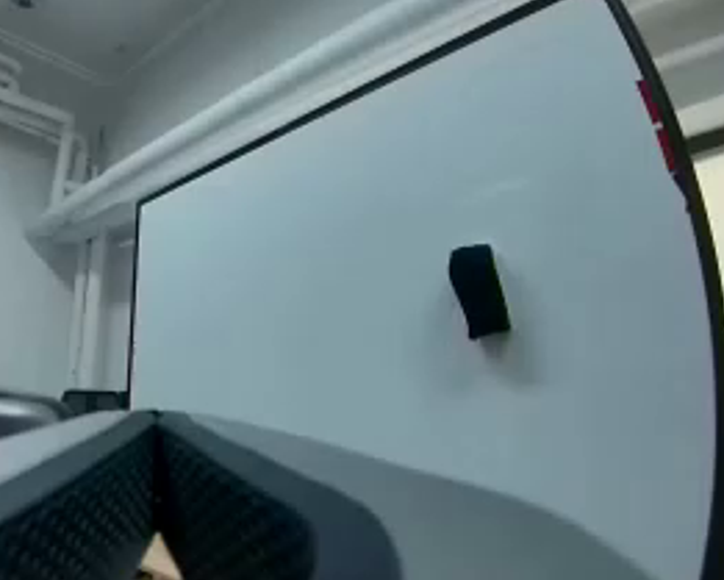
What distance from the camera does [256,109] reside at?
1.269 metres

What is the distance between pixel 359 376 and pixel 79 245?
2.611 meters

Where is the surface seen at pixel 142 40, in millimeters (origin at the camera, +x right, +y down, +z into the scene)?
(-1336, -1657, 2177)

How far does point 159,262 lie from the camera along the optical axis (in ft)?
3.616

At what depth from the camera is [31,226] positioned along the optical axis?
2.145 metres

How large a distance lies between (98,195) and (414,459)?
1914 mm

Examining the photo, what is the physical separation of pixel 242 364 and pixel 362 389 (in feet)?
0.957

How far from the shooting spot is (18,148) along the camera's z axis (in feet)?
6.904

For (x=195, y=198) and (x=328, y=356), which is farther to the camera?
(x=195, y=198)

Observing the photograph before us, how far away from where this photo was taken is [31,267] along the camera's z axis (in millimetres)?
2205

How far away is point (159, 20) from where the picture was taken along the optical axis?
2.058 metres

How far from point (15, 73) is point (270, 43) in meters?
1.792

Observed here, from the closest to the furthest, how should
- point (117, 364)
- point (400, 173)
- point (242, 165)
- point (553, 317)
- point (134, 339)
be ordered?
point (553, 317) < point (400, 173) < point (242, 165) < point (134, 339) < point (117, 364)

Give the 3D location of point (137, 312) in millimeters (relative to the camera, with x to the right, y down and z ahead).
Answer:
(-658, 88, 1147)

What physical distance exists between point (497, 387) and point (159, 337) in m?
0.851

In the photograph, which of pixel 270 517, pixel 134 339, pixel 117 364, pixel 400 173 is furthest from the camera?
pixel 117 364

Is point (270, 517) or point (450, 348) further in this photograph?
point (450, 348)

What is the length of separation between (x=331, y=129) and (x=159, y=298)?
2.217 feet

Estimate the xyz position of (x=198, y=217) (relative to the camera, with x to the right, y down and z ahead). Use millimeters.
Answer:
(-412, -182, 1018)

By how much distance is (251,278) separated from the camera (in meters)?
0.898

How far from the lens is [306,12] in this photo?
1.734 meters

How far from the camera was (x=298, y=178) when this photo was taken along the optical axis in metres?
0.845

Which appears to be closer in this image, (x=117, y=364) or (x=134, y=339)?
(x=134, y=339)
